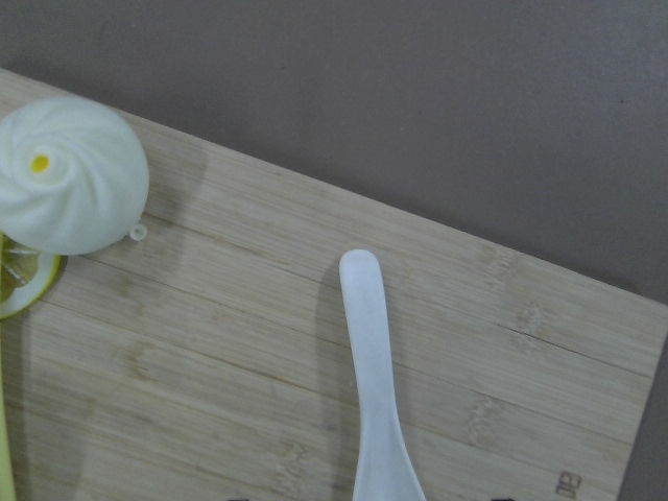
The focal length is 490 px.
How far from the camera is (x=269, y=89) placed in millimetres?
224

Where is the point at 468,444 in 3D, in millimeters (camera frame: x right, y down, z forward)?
(59, 84, 213)

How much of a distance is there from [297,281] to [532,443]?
127 millimetres

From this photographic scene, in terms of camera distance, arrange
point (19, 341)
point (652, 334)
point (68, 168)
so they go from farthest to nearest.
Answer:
point (652, 334), point (19, 341), point (68, 168)

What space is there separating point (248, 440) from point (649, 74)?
0.836ft

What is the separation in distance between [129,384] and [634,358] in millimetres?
223

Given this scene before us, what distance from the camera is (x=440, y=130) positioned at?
0.23 meters

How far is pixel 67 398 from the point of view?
0.661 ft

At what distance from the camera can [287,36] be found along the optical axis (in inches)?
8.88

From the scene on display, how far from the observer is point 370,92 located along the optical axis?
0.23 metres

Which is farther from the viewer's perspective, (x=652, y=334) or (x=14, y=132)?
(x=652, y=334)

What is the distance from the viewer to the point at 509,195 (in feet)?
0.75

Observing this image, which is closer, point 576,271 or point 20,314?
point 20,314

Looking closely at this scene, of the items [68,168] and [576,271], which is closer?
[68,168]

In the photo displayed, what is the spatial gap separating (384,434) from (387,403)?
1.3 centimetres

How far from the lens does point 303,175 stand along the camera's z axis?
211 millimetres

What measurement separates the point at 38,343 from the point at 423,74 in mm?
207

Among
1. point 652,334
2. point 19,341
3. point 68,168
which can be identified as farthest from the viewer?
point 652,334

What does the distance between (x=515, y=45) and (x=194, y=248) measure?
0.582 ft

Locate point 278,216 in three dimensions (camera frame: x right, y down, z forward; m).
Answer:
(-0.024, -0.016, 0.210)

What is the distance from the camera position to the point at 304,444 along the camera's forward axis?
0.683 feet

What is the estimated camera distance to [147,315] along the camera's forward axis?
205 mm

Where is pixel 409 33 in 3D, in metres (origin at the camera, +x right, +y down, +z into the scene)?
(0.035, -0.104, 0.229)
